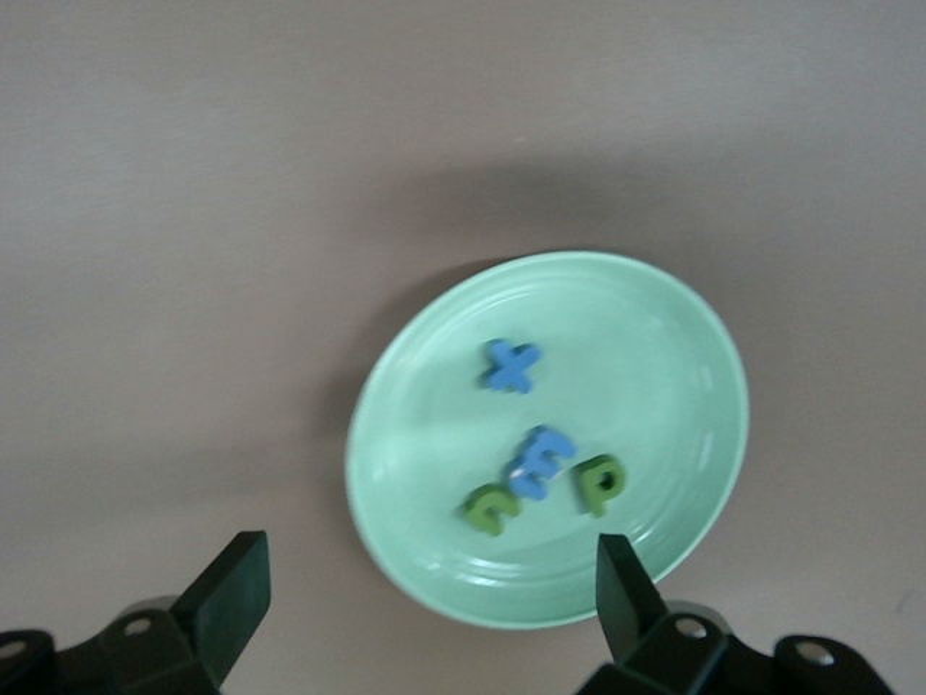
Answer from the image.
Please determine how far apart the green plate at (638, 377) and the small green letter at (602, 478) are.
~60 mm
How far is the small green letter at (602, 478) from where the picture was taken?
~306 mm
Do you know how wide the small green letter at (602, 478) is?
~26 mm
Guess how far the green plate is from the lens.
~292 mm
